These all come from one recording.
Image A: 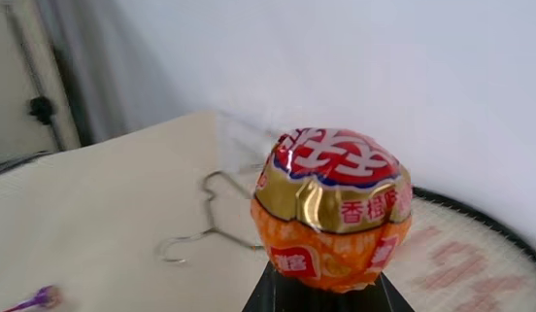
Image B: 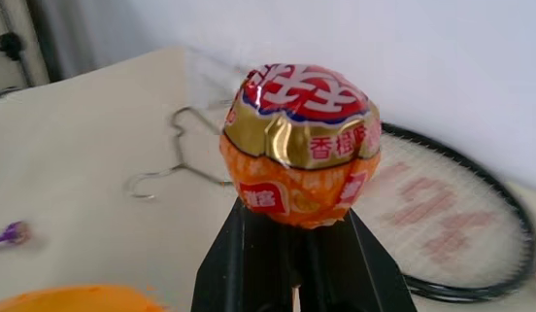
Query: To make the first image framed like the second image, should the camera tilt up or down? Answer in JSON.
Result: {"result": "down"}
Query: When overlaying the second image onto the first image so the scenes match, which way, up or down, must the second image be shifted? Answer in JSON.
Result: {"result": "down"}
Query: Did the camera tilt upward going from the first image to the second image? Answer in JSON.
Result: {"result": "no"}
